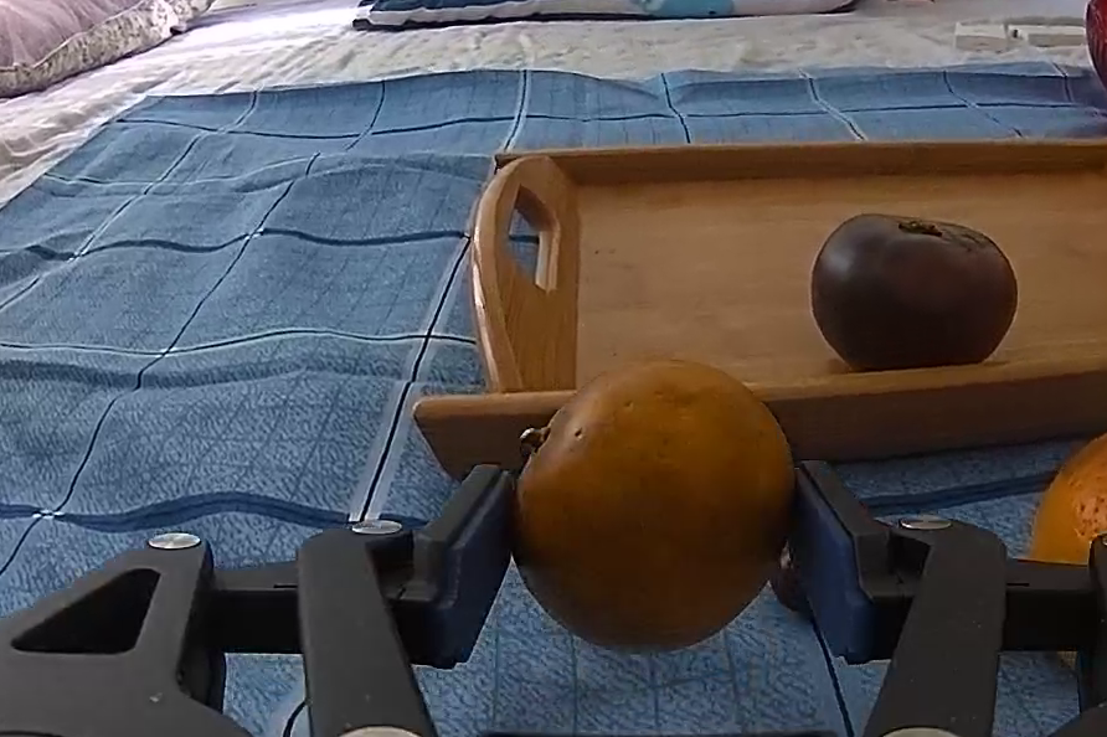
[request] If someone behind the camera can't find the orange fruit at pixel (655,501), should I say check to the right or left of the dark purple tomato at pixel (912,290)?
[reply] left
[request] If a pointer moved straight across the picture from left to right, would it pass the dark purple tomato at pixel (912,290) before the orange fruit at pixel (655,501)?
[reply] no
